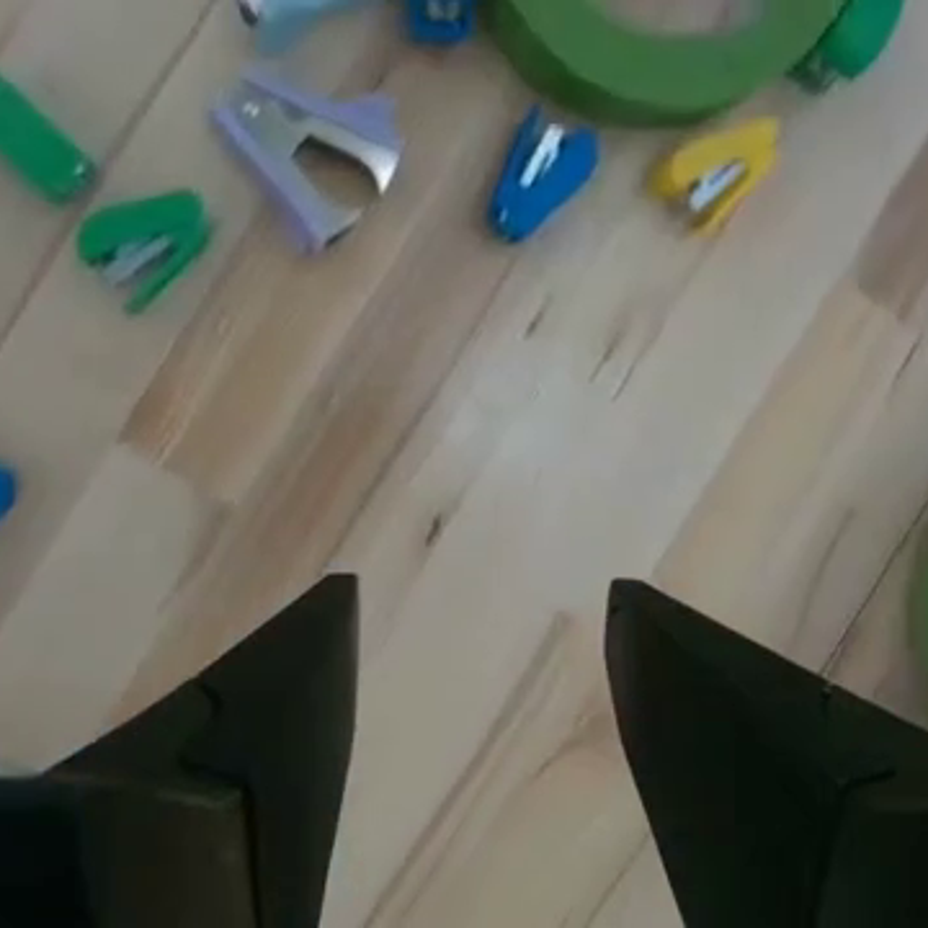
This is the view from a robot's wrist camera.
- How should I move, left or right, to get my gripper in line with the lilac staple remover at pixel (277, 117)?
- Left
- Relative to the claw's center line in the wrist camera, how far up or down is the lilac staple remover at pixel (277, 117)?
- 2.6 in up
